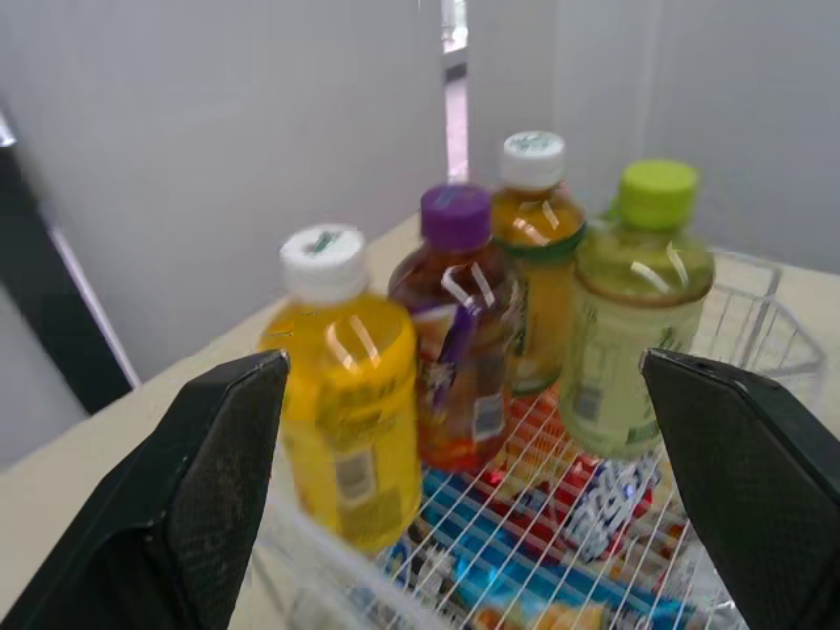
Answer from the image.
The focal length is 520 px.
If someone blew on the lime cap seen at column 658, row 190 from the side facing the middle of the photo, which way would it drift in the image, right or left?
Right.

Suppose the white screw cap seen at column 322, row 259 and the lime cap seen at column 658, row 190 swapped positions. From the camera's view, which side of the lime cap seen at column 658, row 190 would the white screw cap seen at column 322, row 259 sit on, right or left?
Right.

